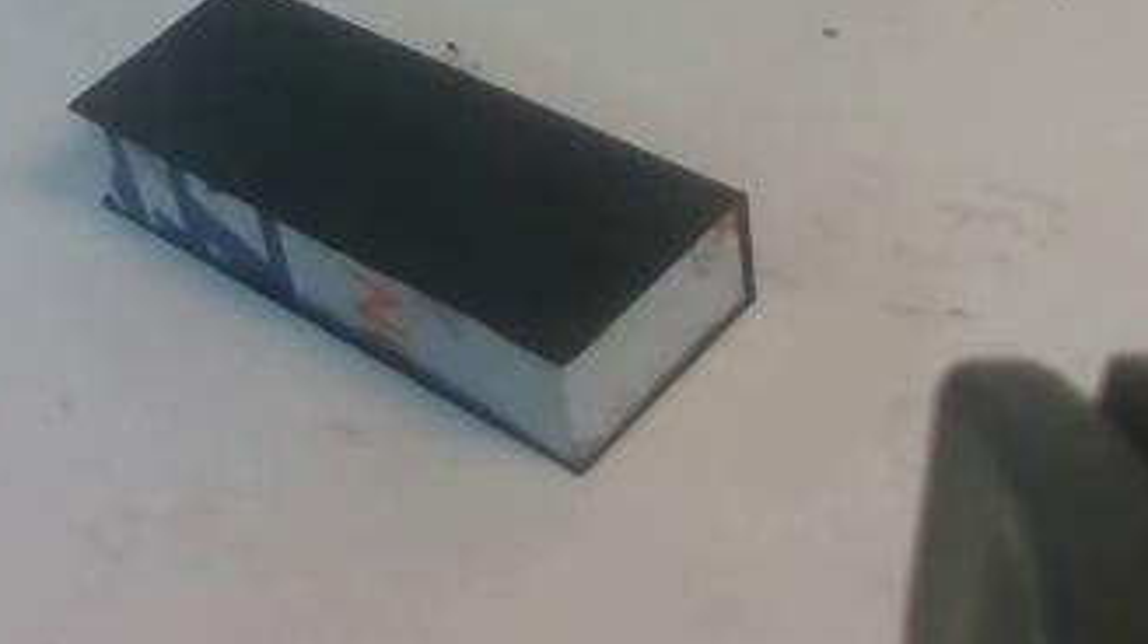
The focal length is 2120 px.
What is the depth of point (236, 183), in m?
0.530
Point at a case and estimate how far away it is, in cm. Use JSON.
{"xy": [414, 204], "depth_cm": 51.1}
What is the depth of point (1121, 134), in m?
0.540
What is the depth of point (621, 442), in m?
0.493
